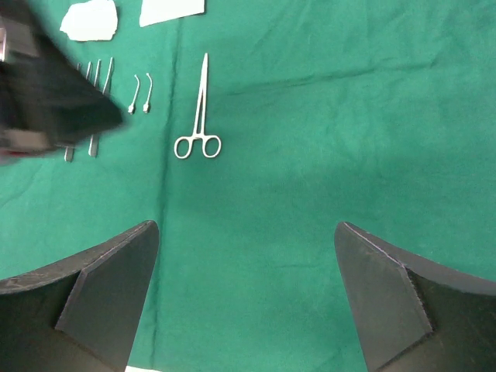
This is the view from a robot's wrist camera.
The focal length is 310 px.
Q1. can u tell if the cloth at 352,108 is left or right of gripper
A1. Right

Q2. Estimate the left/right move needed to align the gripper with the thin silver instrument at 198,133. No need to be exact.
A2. 0.05 m left

